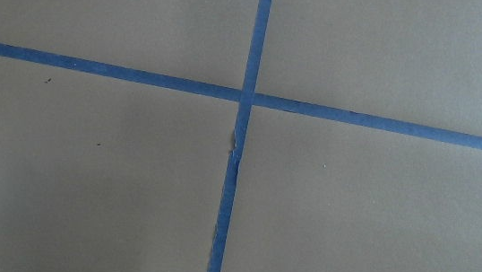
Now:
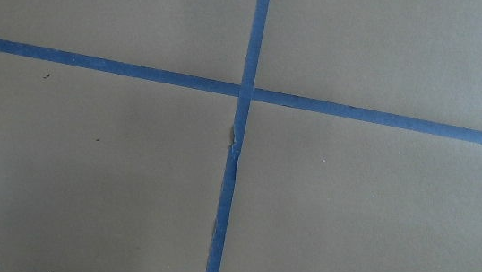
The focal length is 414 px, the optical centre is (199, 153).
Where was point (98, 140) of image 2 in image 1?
[98, 145]
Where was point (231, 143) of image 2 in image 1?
[232, 148]
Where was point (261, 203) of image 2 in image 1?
[261, 208]
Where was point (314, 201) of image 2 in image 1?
[314, 206]
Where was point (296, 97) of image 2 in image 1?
[297, 102]
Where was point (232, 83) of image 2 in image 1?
[233, 89]
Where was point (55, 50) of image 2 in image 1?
[57, 55]
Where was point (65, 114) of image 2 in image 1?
[66, 119]
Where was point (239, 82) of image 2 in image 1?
[240, 87]
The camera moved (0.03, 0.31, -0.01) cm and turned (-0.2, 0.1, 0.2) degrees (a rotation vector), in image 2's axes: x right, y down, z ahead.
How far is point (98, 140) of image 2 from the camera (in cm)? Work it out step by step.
Match in image 1: (98, 145)
Lens distortion: small
Without the rotation = (98, 145) rotated by (0.2, -0.1, -0.2) degrees = (97, 144)
Shift in y = 144 - 140 = 4 px, too small to triangulate
Depth ≈ 33.5 cm
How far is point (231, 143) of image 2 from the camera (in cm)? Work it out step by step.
Match in image 1: (232, 148)
Lens distortion: small
Without the rotation = (232, 148) rotated by (0.2, -0.1, -0.2) degrees = (231, 146)
Shift in y = 146 - 143 = 3 px, too small to triangulate
Depth ≈ 33.7 cm
